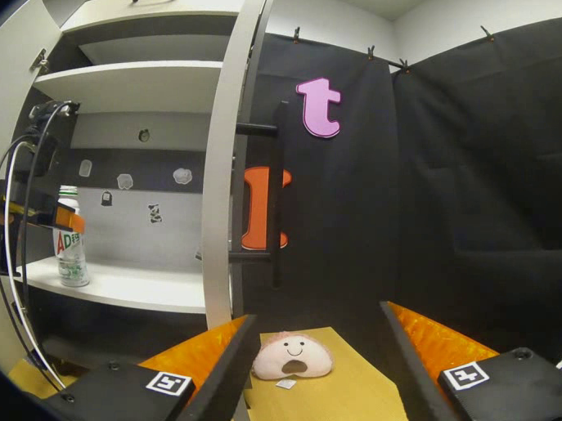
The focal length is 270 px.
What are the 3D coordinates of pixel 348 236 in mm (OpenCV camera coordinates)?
(269, 122, 1020)

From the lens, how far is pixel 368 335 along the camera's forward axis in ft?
3.498

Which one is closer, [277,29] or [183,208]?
[183,208]

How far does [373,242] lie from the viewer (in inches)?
41.28

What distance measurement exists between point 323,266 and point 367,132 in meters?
0.680

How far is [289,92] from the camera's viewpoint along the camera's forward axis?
958 millimetres

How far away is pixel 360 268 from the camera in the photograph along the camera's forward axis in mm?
1037

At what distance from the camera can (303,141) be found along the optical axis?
0.971 m

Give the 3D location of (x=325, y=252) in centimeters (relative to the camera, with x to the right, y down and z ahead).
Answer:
(17.4, 18.7, 99.8)

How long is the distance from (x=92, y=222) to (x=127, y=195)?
154mm

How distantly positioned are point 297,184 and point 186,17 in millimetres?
739

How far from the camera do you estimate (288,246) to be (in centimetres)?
95.7

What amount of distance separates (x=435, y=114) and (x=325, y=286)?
1007mm

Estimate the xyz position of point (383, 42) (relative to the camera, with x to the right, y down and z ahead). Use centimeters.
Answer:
(90.0, -177.2, 180.5)

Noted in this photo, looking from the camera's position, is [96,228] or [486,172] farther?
[486,172]

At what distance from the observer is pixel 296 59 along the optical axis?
98.4cm

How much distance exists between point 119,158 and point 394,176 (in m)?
1.085

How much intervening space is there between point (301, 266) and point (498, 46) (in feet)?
4.509

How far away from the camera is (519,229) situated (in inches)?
25.34

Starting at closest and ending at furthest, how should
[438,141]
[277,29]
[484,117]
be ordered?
[484,117]
[438,141]
[277,29]

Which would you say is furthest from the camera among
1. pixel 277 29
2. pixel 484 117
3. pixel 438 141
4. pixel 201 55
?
pixel 277 29

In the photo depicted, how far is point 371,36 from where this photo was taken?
1.776 metres

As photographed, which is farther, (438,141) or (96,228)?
(438,141)
